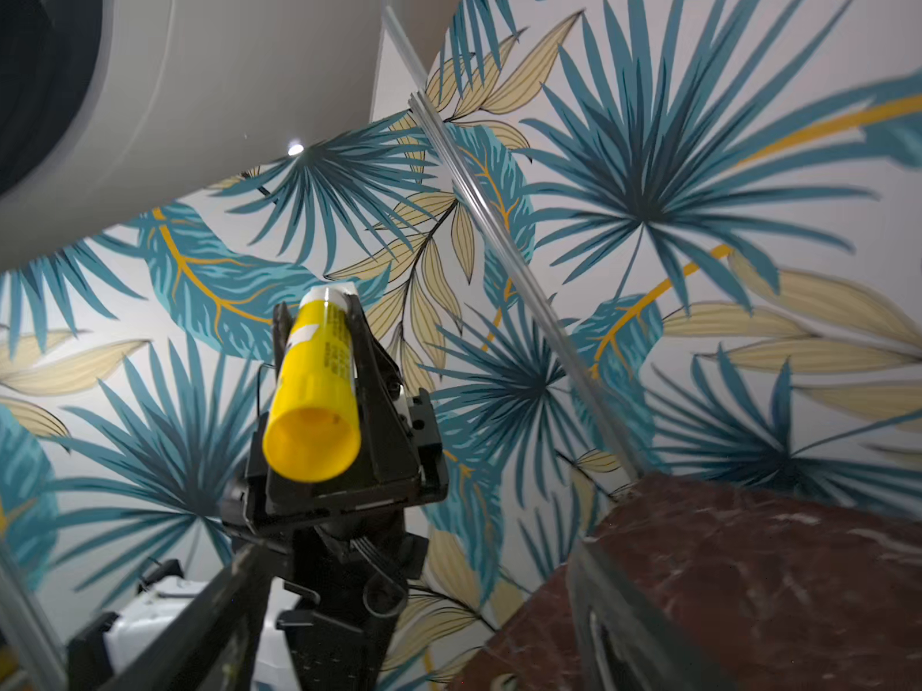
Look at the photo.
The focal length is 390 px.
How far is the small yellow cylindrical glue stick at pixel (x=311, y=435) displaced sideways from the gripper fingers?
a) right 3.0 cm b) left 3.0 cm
b
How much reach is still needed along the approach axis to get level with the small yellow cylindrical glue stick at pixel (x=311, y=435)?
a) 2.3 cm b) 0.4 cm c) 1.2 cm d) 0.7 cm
a
